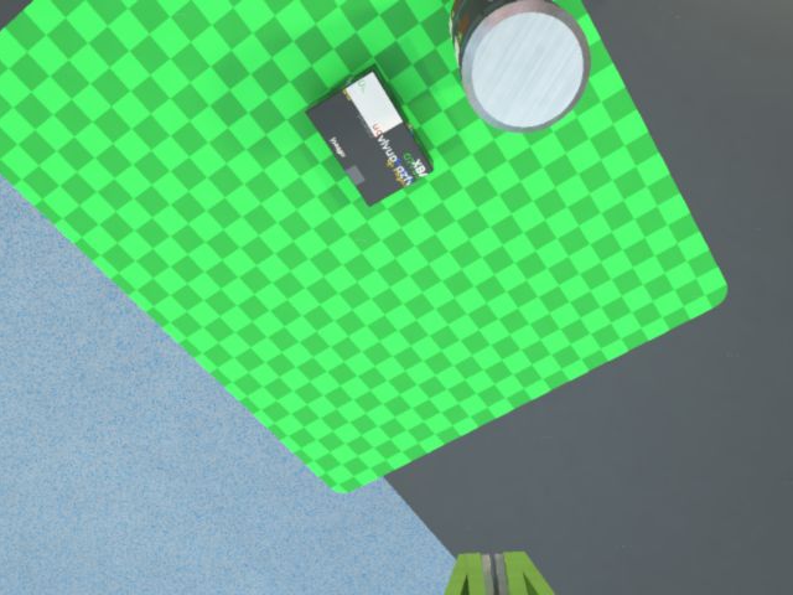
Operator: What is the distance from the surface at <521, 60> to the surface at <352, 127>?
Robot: roughly 15 cm
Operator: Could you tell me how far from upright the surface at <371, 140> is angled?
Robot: roughly 90 deg
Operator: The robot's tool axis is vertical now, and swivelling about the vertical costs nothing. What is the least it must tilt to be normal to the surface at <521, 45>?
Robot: roughly 0 deg
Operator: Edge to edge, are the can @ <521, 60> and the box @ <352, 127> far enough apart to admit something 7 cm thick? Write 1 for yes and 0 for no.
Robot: 0
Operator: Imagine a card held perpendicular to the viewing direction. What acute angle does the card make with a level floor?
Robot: roughly 31 deg
